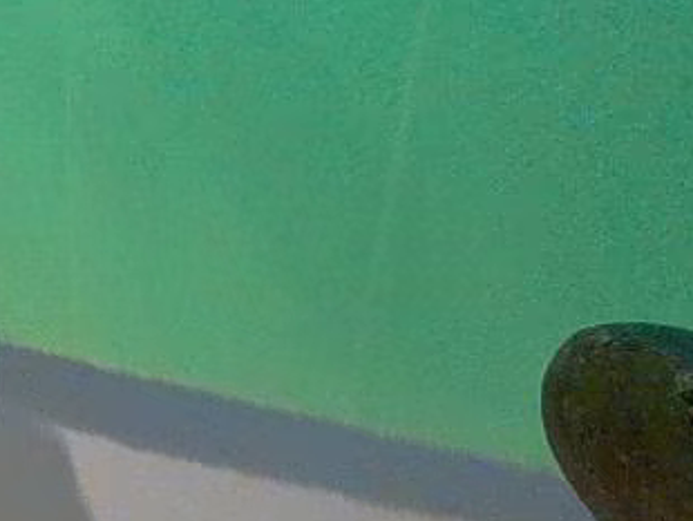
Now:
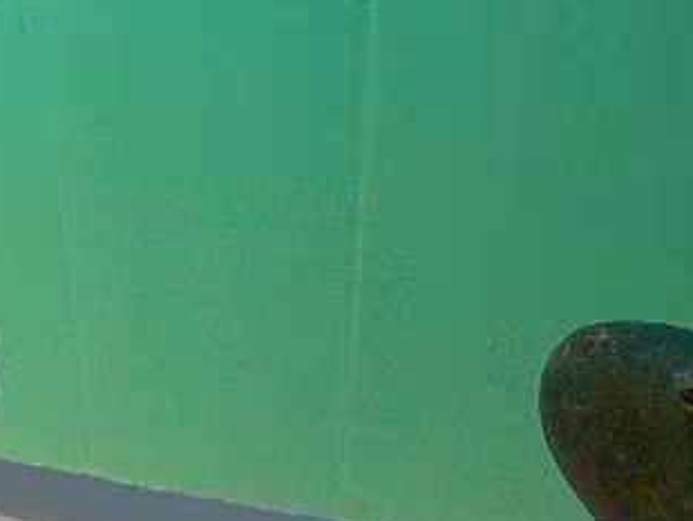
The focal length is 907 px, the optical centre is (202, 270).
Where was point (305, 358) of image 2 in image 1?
[329, 242]
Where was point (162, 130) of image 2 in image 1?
out of view
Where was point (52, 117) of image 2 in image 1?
out of view
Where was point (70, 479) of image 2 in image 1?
[47, 364]
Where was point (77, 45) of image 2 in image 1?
out of view
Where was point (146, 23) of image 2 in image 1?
out of view
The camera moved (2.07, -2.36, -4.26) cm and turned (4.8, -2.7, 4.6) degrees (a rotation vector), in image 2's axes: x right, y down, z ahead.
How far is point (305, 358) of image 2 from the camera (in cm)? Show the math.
In image 1: (329, 242)
Lens distortion: small
With the camera's turn undone = (329, 242) rotated by (-4.8, 2.7, -4.6) degrees = (373, 306)
Disparity in x = 373 - 305 = 68 px
Pixels from centre = 373 - 202 = 171 px
Depth = (focal length * move right - pixels from centre * move ahead) / disparity = (907 * 2.07 - 171 * (-4.26)) / 68 = (1877.49 - (-728.46)) / 68 = 2605.95 / 68 = 38.3 cm
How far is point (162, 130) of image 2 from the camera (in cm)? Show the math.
In image 1: out of view, so can't triangulate
Depth by eye: about 34.8 cm
